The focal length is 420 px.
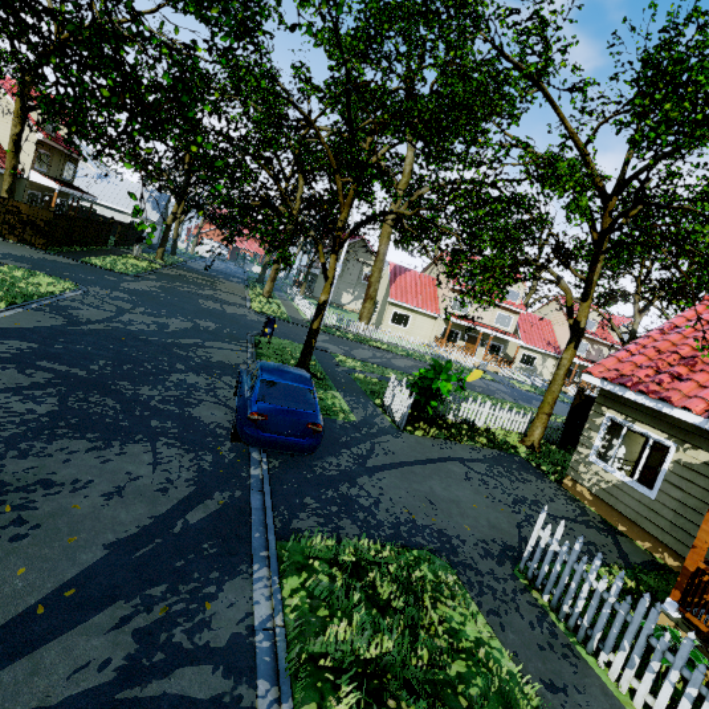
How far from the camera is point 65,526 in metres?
5.32

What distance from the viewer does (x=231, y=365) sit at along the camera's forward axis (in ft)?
46.6

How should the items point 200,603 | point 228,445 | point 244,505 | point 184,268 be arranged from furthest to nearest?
1. point 184,268
2. point 228,445
3. point 244,505
4. point 200,603

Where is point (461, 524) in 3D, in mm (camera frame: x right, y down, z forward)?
(2083, 3247, 8245)

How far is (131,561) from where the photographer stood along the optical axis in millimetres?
5133

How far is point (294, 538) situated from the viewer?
6.44 m

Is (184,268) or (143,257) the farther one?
(184,268)

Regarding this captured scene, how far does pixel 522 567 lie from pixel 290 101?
44.6 ft

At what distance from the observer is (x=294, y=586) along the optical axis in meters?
5.55

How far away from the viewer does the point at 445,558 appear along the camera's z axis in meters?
6.95

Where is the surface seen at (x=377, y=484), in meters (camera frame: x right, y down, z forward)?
(0.48, 2.64, 8.79)

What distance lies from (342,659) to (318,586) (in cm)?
95

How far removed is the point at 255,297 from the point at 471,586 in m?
31.9

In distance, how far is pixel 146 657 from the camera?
162 inches

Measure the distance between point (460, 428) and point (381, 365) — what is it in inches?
380

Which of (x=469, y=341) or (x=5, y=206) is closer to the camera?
(x=5, y=206)

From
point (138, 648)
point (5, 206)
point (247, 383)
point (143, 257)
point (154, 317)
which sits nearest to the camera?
point (138, 648)

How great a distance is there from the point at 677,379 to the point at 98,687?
11.8 metres

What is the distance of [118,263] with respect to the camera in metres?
28.1

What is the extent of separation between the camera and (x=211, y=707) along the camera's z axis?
3.88 m

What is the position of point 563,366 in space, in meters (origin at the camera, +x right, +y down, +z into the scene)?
(7.21, 0.39, 14.29)

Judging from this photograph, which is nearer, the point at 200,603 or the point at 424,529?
the point at 200,603

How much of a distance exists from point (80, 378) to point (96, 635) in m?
6.70
